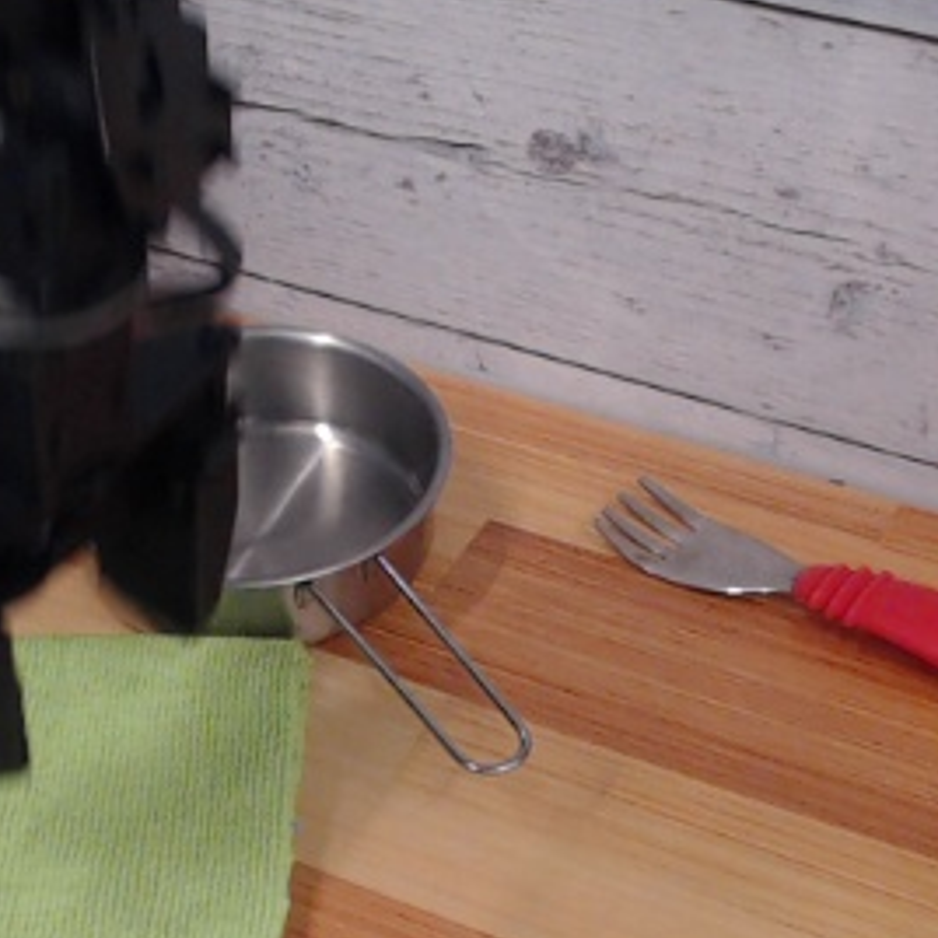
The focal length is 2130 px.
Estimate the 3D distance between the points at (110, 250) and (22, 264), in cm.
1.6
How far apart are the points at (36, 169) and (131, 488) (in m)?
0.099
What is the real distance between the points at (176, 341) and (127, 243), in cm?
7.1
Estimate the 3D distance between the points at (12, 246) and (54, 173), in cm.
1.9
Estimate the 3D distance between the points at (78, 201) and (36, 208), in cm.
0.7
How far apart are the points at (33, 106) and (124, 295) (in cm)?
3.7
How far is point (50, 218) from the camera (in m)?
0.335
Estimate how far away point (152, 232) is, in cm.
34.7
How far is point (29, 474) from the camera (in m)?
0.376
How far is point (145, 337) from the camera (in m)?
0.417
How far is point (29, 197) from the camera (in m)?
0.333
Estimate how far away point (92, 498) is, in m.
0.391
